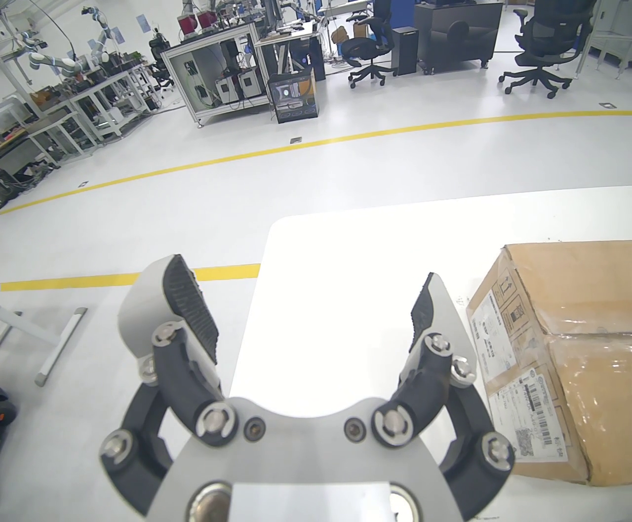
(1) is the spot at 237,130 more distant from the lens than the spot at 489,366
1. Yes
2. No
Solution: 1
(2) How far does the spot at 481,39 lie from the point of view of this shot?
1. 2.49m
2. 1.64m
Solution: 1
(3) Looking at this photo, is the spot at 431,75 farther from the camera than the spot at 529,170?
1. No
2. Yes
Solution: 2
